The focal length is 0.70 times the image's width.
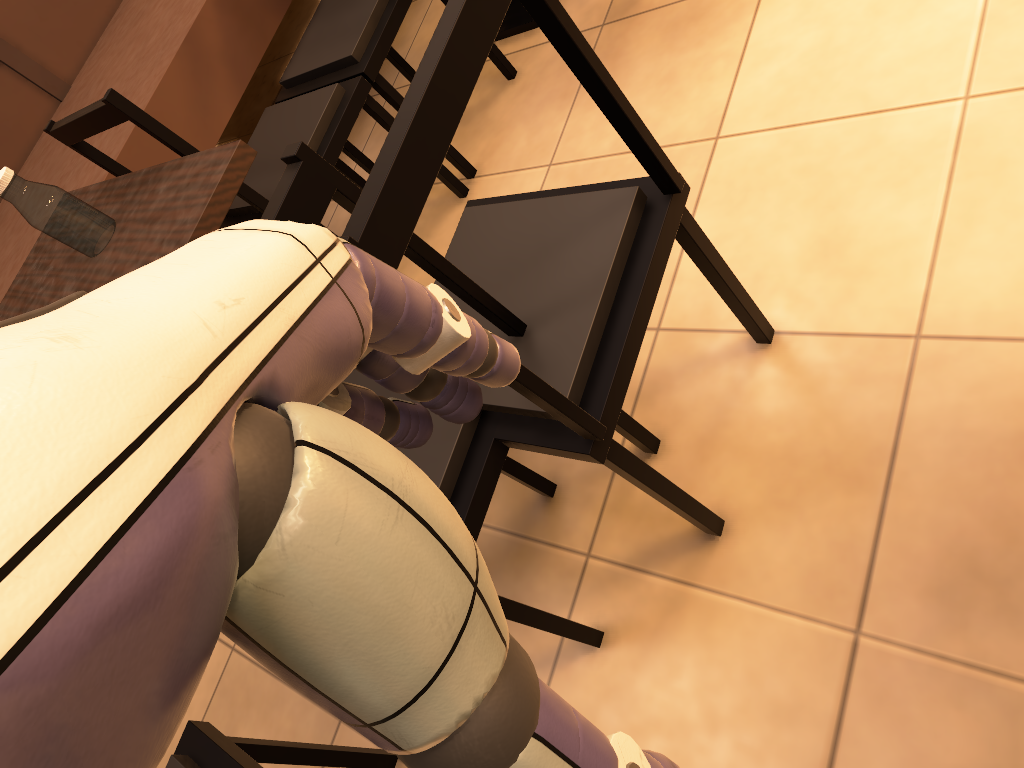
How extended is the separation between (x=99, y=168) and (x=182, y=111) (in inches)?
12.11

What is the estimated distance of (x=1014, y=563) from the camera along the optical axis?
1012 millimetres

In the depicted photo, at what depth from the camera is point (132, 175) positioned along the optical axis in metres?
1.686

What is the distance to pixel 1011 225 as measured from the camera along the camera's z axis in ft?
3.956

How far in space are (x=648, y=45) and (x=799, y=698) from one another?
1.655m

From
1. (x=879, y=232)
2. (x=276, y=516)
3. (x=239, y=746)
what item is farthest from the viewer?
(x=879, y=232)

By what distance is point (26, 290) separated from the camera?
1.823 meters

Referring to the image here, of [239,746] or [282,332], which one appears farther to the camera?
[239,746]

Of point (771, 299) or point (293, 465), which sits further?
point (771, 299)

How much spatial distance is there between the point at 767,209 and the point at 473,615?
1571 mm

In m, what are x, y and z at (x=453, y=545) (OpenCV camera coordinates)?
(-0.007, 0.020, 0.091)

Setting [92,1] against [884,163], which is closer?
[884,163]

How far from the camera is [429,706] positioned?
0.090 meters

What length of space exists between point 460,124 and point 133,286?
2461 millimetres

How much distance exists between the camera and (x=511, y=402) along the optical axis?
1.017 meters

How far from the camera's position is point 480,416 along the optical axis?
3.558 feet

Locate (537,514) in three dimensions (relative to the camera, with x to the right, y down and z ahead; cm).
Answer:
(5.4, 27.7, 154.0)

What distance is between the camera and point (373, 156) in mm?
2669

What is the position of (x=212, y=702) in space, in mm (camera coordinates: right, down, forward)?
(-792, 842, 1918)

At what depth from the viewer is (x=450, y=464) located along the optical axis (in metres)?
1.045

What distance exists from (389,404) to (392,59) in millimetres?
2507

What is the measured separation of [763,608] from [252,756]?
899mm

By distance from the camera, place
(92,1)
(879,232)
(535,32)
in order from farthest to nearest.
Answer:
(92,1) > (535,32) > (879,232)
